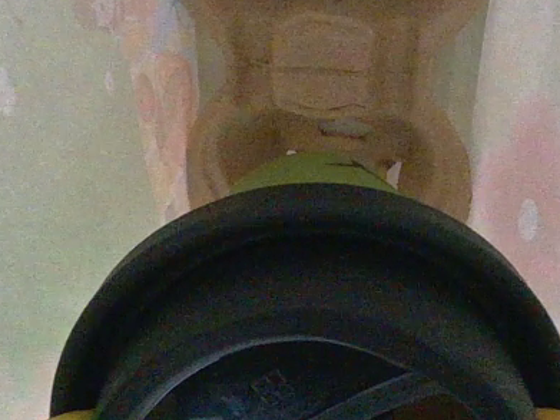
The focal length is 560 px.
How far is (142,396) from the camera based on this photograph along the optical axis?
0.071m

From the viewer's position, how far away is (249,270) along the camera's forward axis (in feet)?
0.256

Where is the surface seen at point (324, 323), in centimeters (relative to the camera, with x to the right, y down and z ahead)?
(0.5, 1.4, 6.7)

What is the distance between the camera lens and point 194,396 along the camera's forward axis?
0.077 m

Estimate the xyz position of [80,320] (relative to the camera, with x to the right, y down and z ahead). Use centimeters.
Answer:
(-3.1, 1.7, 8.8)

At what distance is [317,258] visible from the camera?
78 millimetres

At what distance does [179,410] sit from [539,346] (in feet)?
0.183

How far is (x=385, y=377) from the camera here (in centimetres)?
7.3

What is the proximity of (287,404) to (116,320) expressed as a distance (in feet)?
0.096

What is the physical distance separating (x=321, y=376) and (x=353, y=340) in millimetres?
10

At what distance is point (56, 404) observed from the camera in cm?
9.1

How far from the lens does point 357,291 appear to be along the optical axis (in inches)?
2.81

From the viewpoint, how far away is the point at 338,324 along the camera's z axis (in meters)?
0.067
